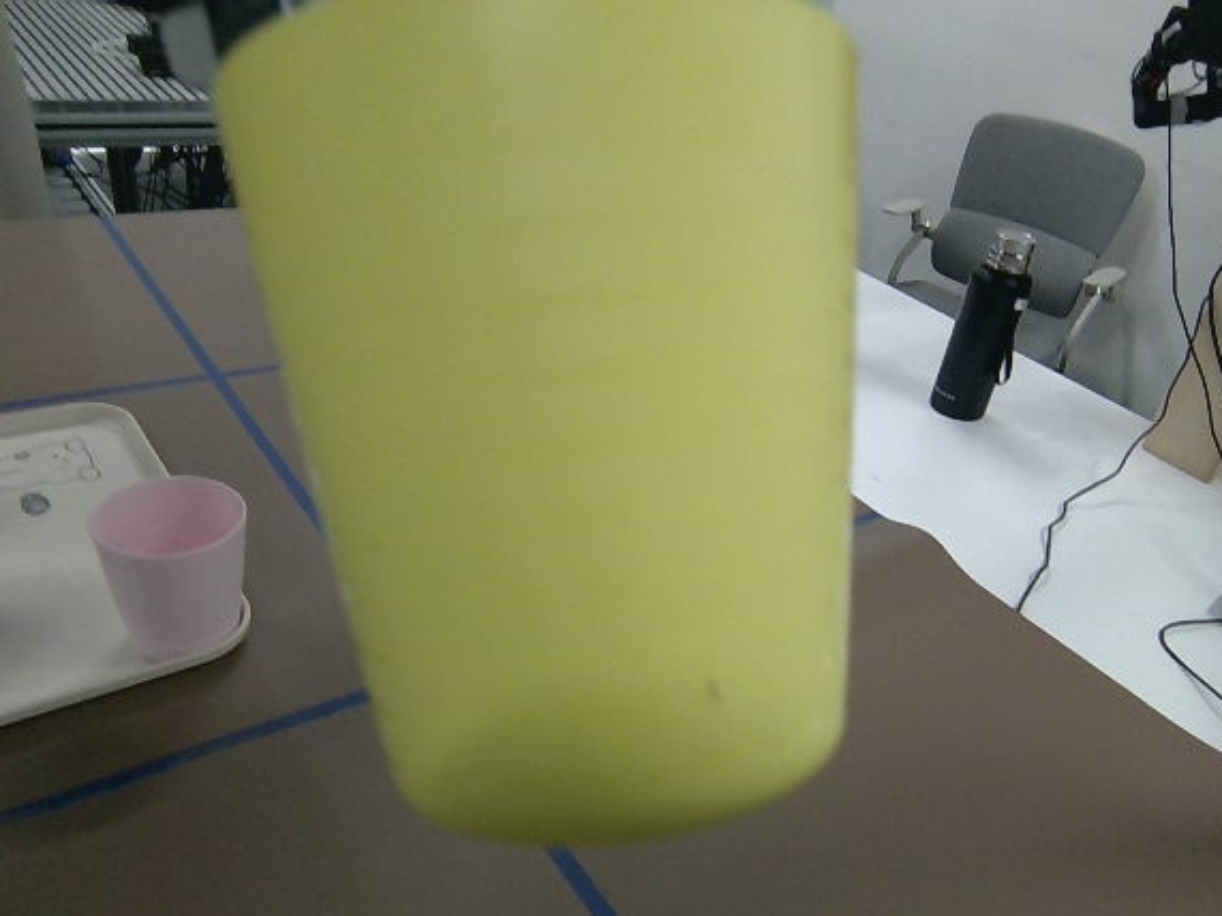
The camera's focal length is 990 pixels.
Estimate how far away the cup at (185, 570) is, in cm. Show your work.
Real size ≈ 9.8 cm
Edge pixels: (152, 479), (212, 644)
Size in the image = √((212 − 152)² + (644 − 479)²) = 176 px
Depth = focal length × real size ÷ size in the image = 990 × 9.8 ÷ 176 = 55.1 cm
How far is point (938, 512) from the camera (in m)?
1.077
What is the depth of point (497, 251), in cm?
15.8
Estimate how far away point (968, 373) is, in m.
1.208
